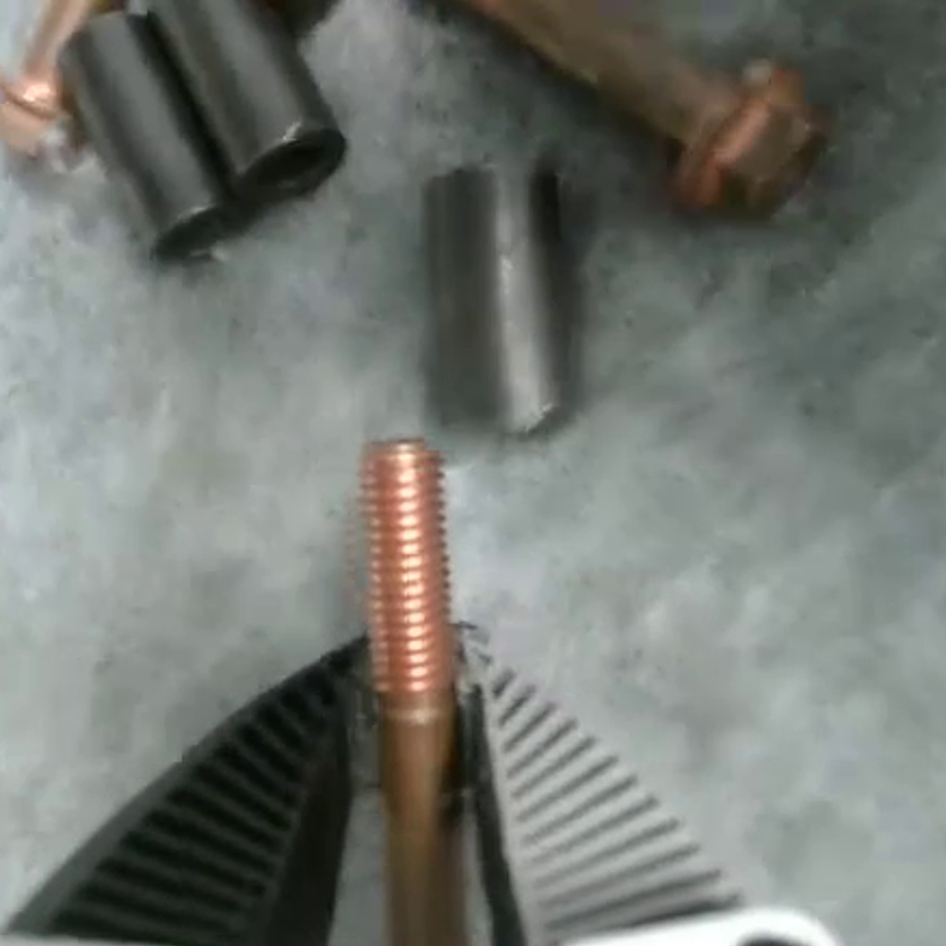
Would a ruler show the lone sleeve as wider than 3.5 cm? No.
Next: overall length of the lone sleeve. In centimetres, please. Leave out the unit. 3.3
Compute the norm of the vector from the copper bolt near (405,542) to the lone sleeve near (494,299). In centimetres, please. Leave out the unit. 3.3
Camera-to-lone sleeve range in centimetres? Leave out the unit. 12.2
